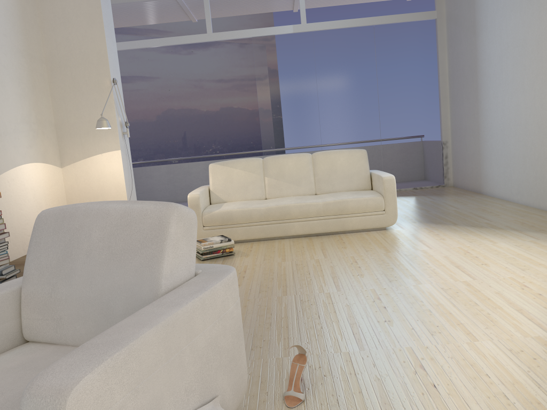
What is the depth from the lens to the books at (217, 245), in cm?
449.2
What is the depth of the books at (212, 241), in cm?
448.5
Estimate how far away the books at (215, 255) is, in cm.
450.0
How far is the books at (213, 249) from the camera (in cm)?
449.6
